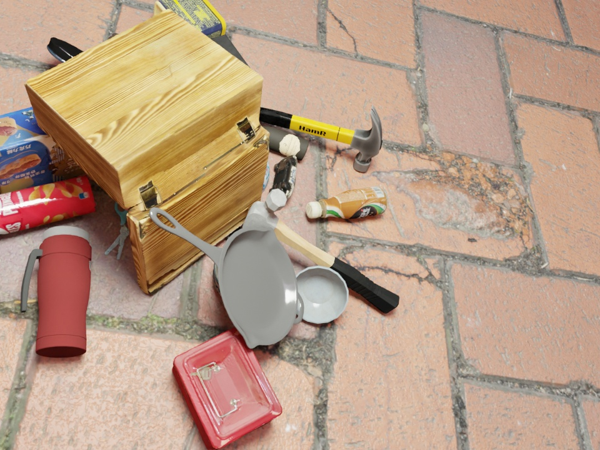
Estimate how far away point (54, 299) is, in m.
0.88
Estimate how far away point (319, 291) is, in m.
1.02
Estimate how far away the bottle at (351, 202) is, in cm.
115.1
